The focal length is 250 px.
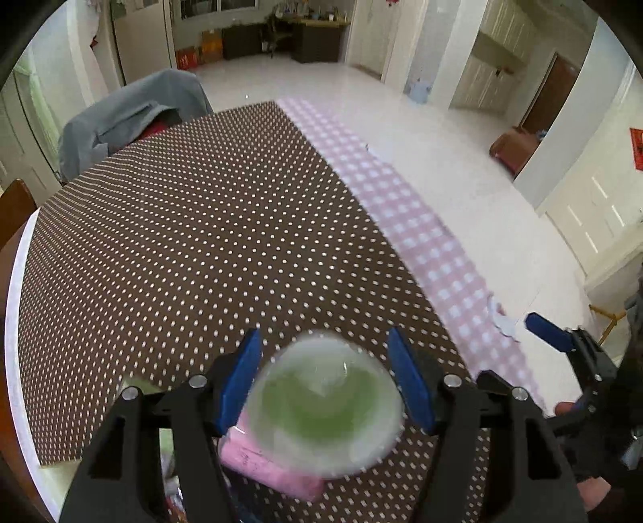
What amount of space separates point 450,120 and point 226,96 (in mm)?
2466

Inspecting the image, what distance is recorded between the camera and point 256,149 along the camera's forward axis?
0.331 metres

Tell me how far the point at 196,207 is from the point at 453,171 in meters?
1.942

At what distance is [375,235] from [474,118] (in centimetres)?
358.7

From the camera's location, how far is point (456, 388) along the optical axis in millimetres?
66

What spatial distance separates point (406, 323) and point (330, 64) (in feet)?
13.019

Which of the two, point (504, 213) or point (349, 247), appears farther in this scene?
point (504, 213)

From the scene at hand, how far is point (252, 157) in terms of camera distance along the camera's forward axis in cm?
32.1

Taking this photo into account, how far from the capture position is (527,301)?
45.46 inches

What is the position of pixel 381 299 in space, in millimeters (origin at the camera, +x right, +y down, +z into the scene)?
(58, 29, 235)

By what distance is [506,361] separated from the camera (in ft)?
0.694

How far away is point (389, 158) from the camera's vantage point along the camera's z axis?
158.1 centimetres

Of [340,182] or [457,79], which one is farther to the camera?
[457,79]

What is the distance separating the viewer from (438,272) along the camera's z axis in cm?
26.0

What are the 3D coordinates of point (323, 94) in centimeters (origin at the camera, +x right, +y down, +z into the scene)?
(1.0, -177.0, 205.6)

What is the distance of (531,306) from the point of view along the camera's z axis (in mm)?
1140

